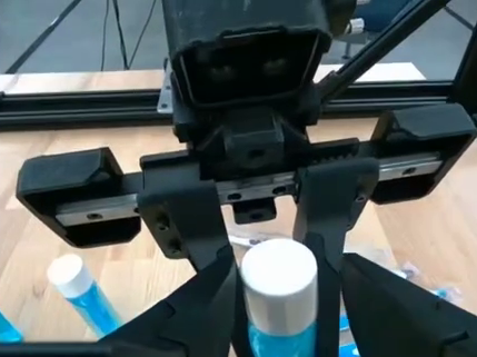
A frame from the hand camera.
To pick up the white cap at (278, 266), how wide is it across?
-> 2.0 cm
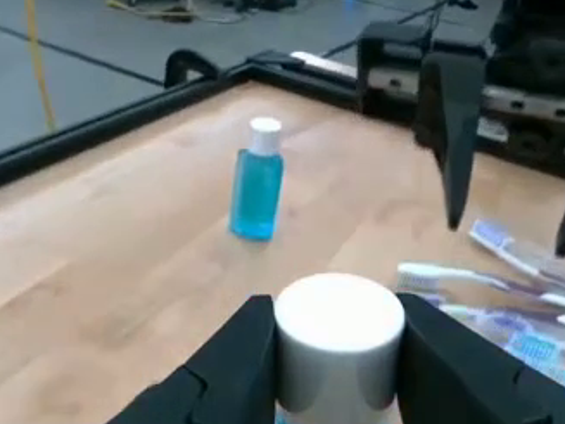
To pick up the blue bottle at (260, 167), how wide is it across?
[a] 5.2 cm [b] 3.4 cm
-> [b]
